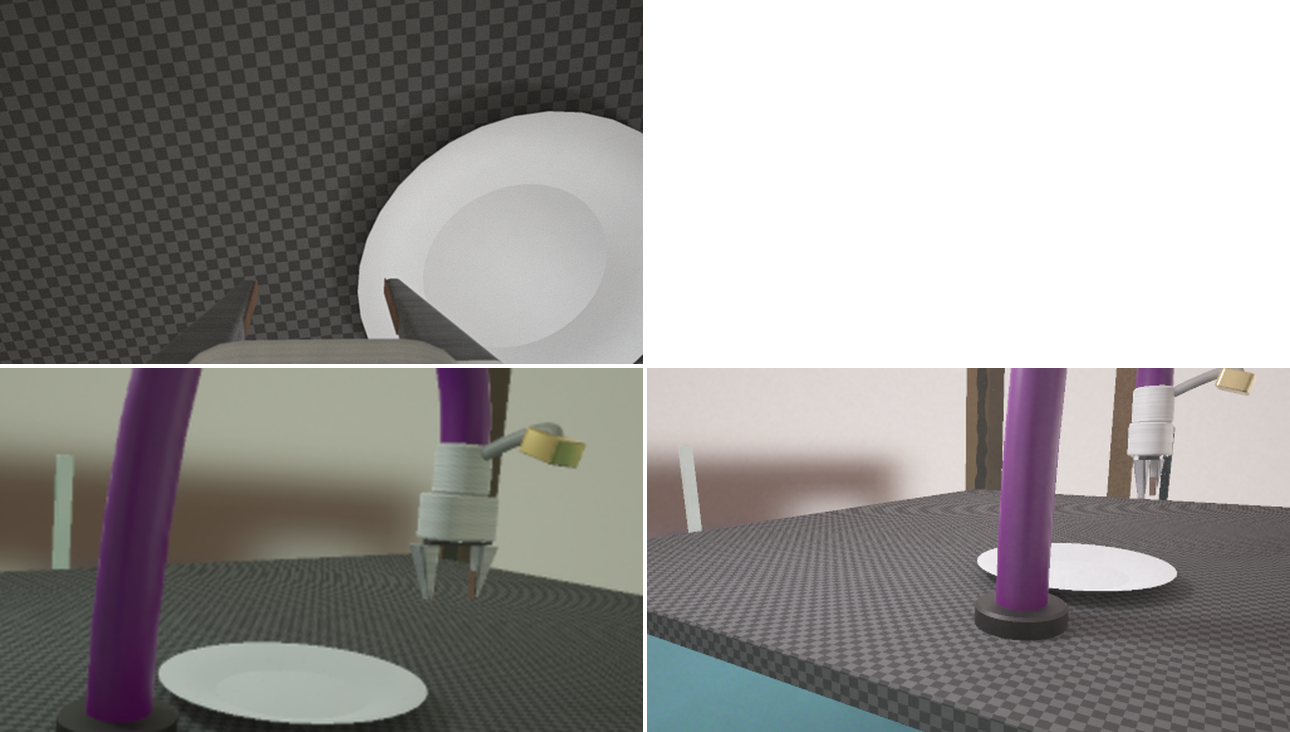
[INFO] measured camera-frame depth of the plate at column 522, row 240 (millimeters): 259
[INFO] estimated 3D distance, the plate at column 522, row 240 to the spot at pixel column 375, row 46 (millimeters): 183
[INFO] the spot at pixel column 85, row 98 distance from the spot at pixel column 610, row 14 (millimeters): 352
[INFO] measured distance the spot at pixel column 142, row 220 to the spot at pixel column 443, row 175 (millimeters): 222
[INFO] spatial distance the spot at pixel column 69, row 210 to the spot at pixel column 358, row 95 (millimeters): 227
